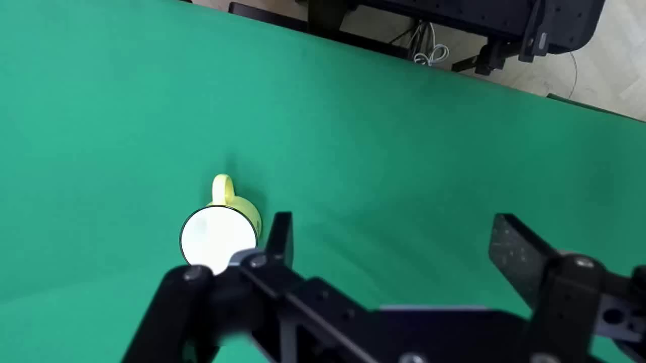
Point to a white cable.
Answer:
[431, 57]

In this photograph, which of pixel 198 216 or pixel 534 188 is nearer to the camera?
pixel 198 216

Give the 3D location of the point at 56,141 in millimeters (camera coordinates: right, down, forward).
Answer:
(-365, -57, 504)

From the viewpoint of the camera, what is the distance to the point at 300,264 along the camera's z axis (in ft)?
1.832

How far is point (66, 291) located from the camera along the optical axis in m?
0.549

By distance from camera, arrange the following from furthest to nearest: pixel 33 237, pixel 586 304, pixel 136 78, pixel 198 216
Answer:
pixel 33 237 → pixel 136 78 → pixel 198 216 → pixel 586 304

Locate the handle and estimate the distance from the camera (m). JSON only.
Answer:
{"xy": [219, 190], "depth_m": 0.462}

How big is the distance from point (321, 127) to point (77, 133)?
0.331 meters

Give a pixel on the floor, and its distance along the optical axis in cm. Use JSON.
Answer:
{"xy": [601, 71], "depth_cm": 143.6}

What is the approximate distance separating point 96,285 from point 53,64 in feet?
1.031

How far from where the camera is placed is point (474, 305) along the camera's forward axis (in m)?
0.587

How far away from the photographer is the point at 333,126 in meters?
0.520

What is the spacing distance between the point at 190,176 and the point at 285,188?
5.32 inches

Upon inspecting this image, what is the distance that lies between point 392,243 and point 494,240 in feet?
1.333

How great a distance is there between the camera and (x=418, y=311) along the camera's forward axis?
0.319ft

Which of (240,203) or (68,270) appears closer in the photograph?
(240,203)

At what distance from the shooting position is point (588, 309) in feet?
0.287

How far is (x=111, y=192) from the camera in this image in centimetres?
52.2

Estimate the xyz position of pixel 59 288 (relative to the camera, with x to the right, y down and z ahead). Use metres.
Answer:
(-0.392, 0.156, 0.548)

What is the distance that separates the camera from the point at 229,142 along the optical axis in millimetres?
517
